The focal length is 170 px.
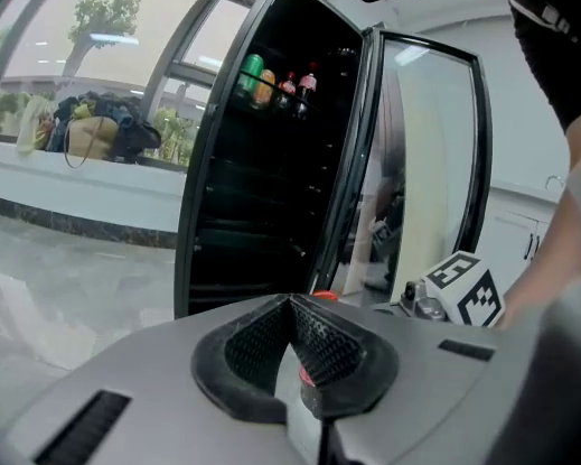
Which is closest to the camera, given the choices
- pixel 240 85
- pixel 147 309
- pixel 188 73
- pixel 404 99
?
pixel 240 85

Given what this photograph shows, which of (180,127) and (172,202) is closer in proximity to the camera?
(172,202)

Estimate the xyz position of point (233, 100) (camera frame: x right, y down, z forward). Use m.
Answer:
(-0.159, -0.362, 0.370)

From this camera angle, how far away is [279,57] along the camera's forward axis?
1.343 ft

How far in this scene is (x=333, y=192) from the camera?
47.0 centimetres

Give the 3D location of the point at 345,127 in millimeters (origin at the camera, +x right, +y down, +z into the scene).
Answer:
(166, -312, 434)

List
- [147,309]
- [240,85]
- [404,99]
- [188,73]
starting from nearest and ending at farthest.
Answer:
[240,85] < [147,309] < [404,99] < [188,73]

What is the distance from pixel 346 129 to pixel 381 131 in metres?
0.443

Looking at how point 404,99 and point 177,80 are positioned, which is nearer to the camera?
point 404,99

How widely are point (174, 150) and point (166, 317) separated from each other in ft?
3.187

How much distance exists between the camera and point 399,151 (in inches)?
25.98

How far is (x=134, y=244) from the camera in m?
0.682

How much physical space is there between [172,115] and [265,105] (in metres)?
0.844

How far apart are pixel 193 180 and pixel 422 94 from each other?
1.447 m

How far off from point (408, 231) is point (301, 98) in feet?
2.290

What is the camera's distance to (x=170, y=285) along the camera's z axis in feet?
1.828

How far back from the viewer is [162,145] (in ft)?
2.679

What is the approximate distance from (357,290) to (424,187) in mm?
649

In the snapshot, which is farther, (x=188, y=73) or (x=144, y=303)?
(x=188, y=73)

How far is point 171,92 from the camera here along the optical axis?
725 mm

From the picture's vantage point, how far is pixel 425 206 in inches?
28.91

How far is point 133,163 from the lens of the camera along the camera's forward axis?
73.8 centimetres

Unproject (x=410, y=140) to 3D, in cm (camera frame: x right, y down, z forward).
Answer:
(57.1, -42.1, 63.0)
